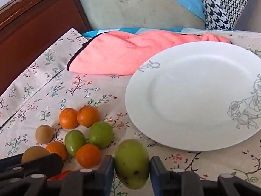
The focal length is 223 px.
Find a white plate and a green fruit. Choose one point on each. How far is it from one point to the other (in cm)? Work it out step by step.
White plate: pixel (202, 94), depth ≈ 28.1 cm
Green fruit: pixel (133, 163), depth ≈ 13.2 cm
Difference in the image plane ≈ 10.7 cm
Depth difference = 28.1 - 13.2 = 14.9 cm
Straight-line distance = √(difference in the image plane² + depth difference²) = √(10.7² + 14.9²) = 18.3 cm
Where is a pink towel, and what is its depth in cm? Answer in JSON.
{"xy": [134, 51], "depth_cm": 37.3}
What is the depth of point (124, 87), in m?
0.354
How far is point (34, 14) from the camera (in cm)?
44.5
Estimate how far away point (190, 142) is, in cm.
22.9
